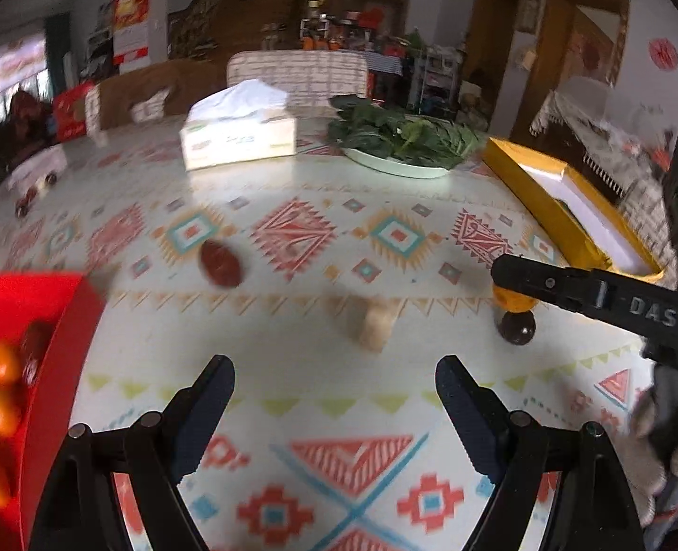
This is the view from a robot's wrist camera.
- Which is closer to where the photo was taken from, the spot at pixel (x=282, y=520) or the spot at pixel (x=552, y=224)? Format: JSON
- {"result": "spot at pixel (x=282, y=520)"}
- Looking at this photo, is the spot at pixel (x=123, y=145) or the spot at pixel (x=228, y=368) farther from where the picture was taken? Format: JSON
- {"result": "spot at pixel (x=123, y=145)"}
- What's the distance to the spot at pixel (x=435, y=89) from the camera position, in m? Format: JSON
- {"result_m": 3.080}
